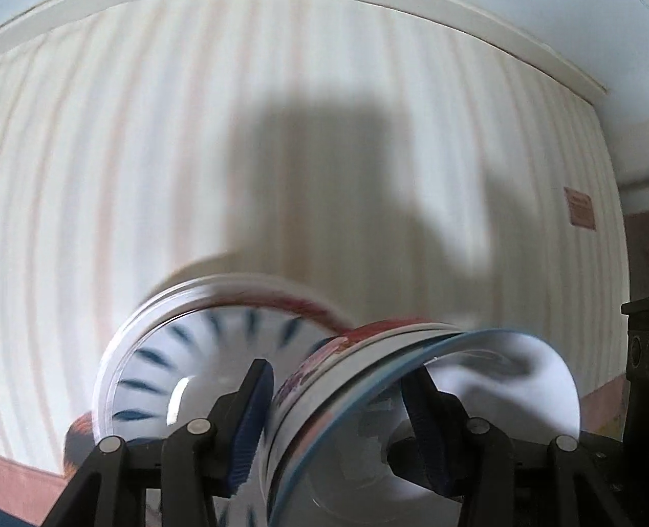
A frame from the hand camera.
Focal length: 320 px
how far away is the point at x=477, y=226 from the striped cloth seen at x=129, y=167 They're about 0.296 metres apart.
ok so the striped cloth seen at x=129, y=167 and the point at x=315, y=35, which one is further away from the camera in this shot I'd go with the point at x=315, y=35.
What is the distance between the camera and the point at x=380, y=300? It's 0.233 metres away.
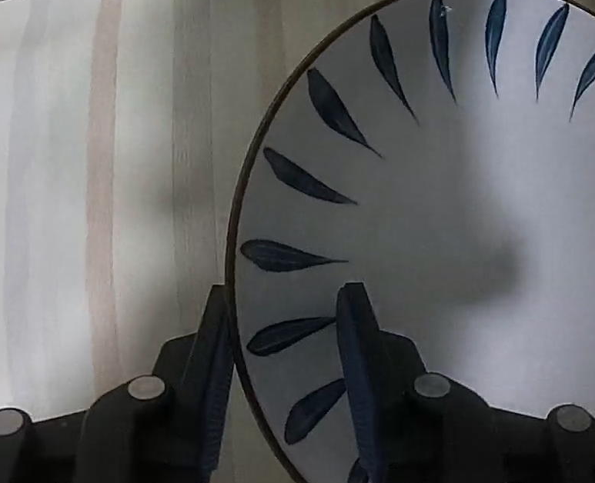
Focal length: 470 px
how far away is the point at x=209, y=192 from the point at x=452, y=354 They're about 0.131 metres apart.
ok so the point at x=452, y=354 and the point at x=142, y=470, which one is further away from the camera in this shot I'd go with the point at x=452, y=354.
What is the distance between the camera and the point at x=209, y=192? It's 0.221 metres away.
